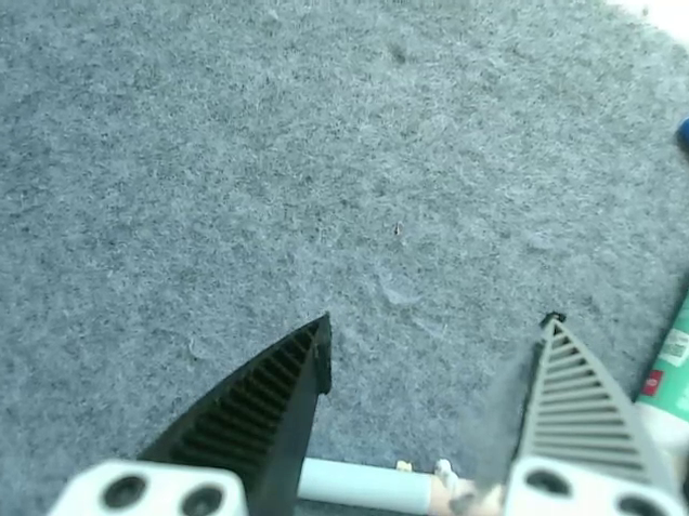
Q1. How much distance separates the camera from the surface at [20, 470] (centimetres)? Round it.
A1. 17 cm.

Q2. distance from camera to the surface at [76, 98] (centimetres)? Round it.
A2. 19 cm.

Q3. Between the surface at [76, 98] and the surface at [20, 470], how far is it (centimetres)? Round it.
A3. 14 cm.

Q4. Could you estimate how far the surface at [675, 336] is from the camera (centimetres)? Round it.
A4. 16 cm.

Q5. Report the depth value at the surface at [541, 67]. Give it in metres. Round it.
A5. 0.19 m.

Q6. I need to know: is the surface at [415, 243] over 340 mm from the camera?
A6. No.

